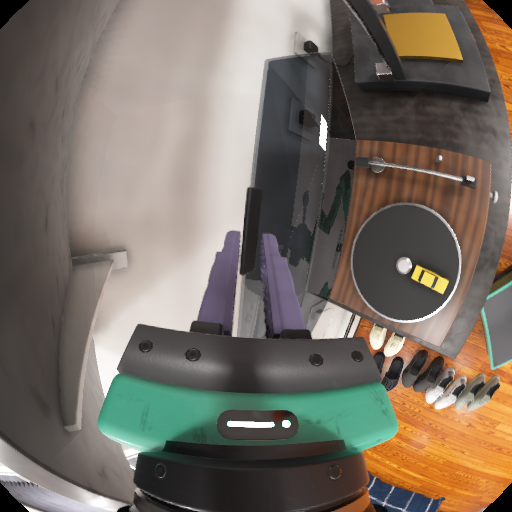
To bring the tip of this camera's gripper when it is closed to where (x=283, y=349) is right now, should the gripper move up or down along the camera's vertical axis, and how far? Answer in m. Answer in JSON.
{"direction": "down", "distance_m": 0.041}

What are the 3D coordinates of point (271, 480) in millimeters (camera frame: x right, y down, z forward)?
(2, 36, 19)

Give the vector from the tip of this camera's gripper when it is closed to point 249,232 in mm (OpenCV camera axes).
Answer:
(-1, -8, 11)

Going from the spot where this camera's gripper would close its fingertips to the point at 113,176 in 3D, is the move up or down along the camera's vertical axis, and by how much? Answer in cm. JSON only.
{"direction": "up", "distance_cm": 8.9}

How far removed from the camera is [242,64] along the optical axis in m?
0.256

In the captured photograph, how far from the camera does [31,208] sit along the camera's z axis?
0.065m

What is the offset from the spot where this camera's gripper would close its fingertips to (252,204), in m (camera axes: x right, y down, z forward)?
(0.001, -0.032, 0.004)

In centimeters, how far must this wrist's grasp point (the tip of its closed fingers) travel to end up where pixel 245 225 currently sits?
1.6

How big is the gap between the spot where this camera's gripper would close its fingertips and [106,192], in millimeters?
202

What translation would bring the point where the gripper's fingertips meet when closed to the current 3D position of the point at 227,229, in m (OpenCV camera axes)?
(-0.046, -0.034, 0.189)

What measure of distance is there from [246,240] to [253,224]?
1.6 cm

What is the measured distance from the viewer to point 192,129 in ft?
0.835

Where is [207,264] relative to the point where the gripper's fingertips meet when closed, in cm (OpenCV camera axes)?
(-8.0, 2.7, 18.2)

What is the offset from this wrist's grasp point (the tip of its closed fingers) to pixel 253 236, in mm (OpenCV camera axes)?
(2, -6, 19)

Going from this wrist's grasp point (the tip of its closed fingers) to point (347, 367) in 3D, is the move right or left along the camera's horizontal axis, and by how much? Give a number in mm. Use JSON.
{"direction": "right", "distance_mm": 33}

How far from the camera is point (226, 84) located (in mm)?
256

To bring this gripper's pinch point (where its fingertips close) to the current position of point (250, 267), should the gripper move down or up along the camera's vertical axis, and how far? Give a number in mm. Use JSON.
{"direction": "down", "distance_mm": 23}

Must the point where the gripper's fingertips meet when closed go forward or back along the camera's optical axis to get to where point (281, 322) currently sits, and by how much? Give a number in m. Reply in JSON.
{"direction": "back", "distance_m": 0.086}

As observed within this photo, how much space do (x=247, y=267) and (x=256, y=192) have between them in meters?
0.069
